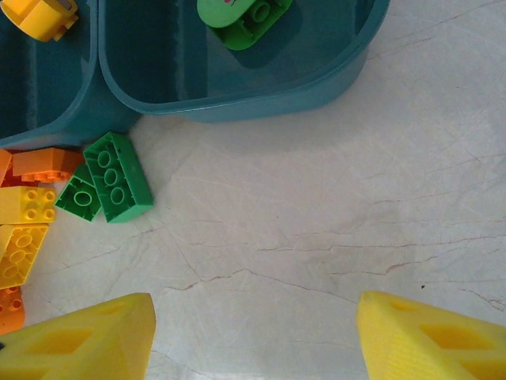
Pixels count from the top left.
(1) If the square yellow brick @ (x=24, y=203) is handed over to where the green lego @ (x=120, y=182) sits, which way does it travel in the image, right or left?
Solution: Right.
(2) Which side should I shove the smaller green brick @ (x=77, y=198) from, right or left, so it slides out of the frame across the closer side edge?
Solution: Right.
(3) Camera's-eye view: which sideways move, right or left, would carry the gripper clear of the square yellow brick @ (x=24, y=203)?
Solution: Right.
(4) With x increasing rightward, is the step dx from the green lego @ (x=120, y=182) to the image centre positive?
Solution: Yes.
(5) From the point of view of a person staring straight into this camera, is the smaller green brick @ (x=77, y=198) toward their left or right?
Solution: Right.
